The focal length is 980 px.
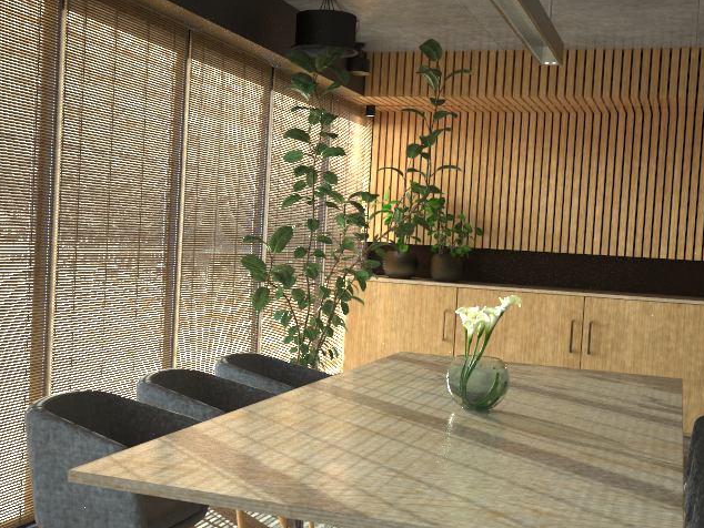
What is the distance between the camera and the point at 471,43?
9.02 metres

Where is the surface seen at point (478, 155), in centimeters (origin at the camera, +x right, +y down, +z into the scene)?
(132, -114, 1047)

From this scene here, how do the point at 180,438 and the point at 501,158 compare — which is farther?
the point at 501,158

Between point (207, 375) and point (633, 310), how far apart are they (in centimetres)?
533

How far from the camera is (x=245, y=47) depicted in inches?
290

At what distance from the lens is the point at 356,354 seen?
33.7 ft

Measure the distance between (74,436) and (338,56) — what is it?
4.19 m

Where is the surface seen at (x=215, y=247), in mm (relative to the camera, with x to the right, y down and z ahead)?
(-1018, -120, 7331)

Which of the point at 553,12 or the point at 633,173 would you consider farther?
the point at 633,173

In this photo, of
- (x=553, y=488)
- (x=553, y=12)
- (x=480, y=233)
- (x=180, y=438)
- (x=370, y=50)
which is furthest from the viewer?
(x=480, y=233)

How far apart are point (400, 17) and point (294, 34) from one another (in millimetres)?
879

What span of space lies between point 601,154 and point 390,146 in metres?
2.22

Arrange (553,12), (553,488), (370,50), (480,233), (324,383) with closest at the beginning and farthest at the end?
(553,488)
(324,383)
(553,12)
(370,50)
(480,233)

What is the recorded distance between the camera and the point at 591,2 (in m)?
7.30

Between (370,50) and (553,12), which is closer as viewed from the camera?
(553,12)

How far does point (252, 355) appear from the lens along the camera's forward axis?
6165 mm

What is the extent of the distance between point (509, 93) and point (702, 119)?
204 cm

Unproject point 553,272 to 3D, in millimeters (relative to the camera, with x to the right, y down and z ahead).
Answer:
(2112, 89, 10444)

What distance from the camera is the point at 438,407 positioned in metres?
4.62

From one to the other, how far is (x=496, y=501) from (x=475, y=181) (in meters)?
7.70

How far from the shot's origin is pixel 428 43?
25.5 feet

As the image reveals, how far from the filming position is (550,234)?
10.2m

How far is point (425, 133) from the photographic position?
34.9 feet
